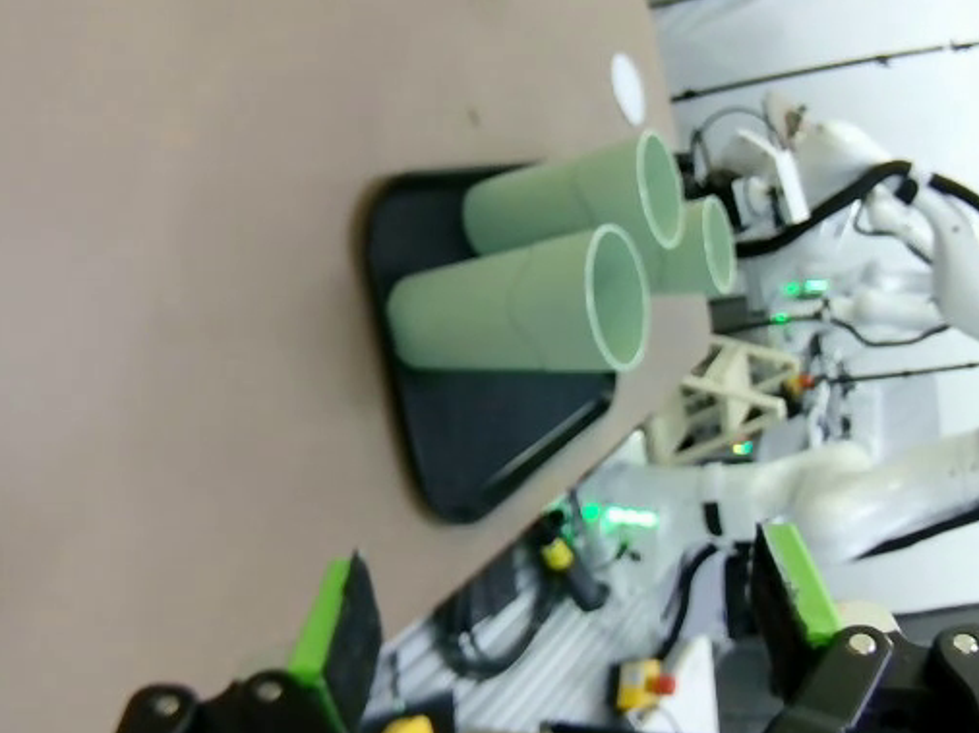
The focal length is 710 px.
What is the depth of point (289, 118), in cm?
42.0
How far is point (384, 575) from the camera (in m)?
0.444
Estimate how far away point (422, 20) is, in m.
0.546
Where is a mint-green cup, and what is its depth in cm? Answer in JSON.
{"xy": [558, 304], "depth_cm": 39.0}
